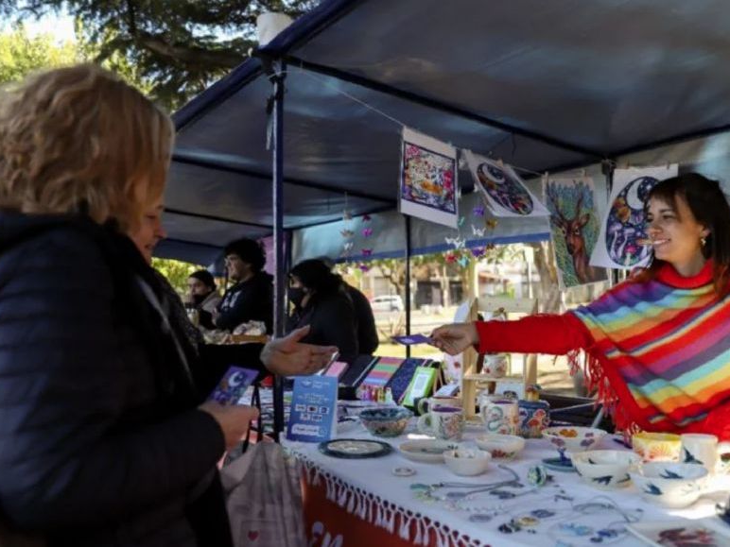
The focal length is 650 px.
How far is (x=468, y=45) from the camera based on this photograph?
7.87ft

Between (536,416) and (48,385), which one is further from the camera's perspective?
(536,416)

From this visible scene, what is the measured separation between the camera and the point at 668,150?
3.70m

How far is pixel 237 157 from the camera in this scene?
13.2 ft

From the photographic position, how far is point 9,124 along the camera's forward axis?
0.82 m

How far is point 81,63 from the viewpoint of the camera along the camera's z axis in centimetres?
89

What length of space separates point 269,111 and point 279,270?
2.09ft

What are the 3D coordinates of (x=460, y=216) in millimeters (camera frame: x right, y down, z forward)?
(729, -435, 4978)

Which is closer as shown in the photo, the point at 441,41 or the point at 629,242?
the point at 441,41

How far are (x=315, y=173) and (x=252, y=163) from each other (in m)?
0.48

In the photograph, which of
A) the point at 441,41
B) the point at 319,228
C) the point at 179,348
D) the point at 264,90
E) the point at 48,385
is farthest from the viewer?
the point at 319,228

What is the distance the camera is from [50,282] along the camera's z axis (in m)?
0.74

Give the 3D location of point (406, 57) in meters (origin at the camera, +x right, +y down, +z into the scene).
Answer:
(0.16, -0.83, 2.48)

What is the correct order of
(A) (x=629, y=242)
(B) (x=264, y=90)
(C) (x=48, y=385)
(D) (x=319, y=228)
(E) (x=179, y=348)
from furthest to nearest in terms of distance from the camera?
(D) (x=319, y=228), (A) (x=629, y=242), (B) (x=264, y=90), (E) (x=179, y=348), (C) (x=48, y=385)

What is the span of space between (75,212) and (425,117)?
2.65 meters

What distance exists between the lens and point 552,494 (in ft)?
4.55

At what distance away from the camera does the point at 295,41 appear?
2.32 meters

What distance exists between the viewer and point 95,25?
253 inches

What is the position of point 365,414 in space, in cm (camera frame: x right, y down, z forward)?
(0, 44, 201)

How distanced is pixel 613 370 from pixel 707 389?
0.26 meters

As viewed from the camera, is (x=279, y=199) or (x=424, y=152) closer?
(x=279, y=199)

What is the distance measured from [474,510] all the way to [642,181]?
118 inches

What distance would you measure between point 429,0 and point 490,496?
4.91 feet
